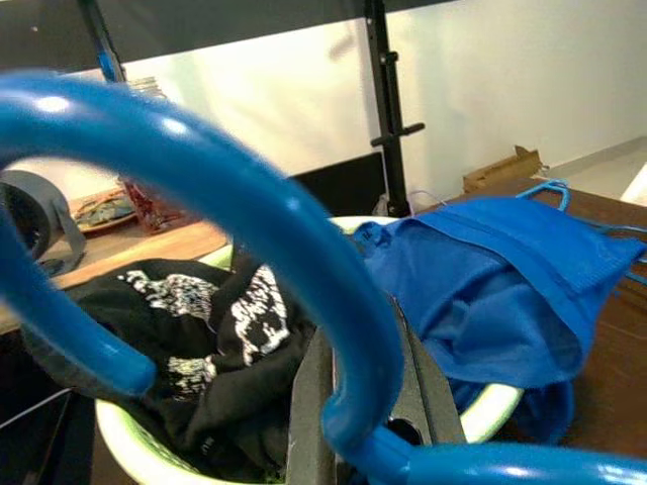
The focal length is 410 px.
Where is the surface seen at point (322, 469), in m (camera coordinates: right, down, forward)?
(0.000, 0.036, 0.064)

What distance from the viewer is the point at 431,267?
0.272 meters

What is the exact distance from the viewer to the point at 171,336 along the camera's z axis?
298 millimetres

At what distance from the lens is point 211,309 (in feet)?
0.999

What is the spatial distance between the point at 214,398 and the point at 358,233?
0.175 meters

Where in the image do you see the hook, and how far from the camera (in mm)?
[253, 191], 40 mm

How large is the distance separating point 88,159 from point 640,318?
396 mm

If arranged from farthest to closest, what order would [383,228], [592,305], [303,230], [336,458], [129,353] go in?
[383,228] → [592,305] → [129,353] → [336,458] → [303,230]

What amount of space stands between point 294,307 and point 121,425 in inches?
4.81

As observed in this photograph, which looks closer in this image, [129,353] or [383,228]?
[129,353]

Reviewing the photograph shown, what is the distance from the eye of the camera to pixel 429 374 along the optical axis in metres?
0.080

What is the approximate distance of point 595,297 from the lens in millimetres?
234

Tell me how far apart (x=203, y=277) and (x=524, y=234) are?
244 mm

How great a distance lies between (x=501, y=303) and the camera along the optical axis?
0.228 metres

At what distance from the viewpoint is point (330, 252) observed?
0.145 ft

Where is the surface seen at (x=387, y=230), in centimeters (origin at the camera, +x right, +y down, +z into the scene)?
(5.0, -0.4, 31.7)

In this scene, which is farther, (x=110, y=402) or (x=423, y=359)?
(x=110, y=402)

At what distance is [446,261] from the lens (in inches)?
10.41
